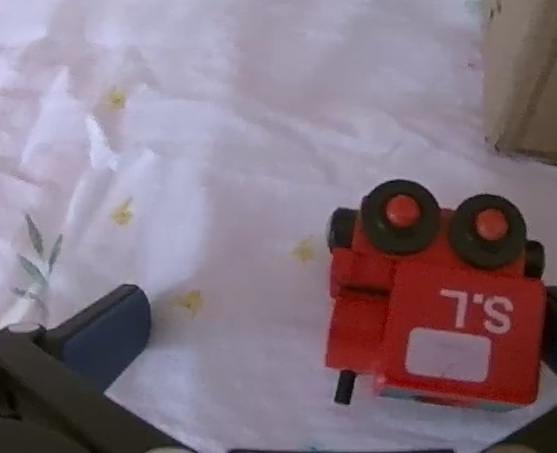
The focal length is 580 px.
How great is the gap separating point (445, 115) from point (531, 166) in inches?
1.23

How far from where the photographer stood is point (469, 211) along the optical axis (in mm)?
124

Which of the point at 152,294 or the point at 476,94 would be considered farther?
the point at 476,94

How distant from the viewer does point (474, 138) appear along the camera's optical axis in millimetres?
169

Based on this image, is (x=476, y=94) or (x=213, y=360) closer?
(x=213, y=360)

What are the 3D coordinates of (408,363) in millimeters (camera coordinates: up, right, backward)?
(-28, 26, -115)

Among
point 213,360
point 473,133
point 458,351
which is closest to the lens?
point 458,351

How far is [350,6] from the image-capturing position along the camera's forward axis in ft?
0.639

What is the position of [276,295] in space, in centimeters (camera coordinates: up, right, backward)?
(-1.8, -0.1, -15.4)

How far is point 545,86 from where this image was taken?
0.431 ft

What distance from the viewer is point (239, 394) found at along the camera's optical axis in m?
0.144

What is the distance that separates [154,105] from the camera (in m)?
0.180

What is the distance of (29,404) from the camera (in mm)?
80

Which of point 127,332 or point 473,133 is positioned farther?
point 473,133

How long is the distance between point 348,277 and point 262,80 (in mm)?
82

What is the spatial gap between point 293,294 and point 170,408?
44 mm

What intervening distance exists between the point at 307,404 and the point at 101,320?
55mm

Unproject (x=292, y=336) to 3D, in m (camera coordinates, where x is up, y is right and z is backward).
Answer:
(-0.028, 0.003, -0.149)

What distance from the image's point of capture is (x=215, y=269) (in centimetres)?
15.7

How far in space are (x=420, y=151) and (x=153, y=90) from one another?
8.7 cm

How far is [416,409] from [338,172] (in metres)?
0.070

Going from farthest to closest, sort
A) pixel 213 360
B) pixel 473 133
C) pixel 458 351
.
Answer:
pixel 473 133 > pixel 213 360 > pixel 458 351

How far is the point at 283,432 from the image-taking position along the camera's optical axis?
0.457 ft
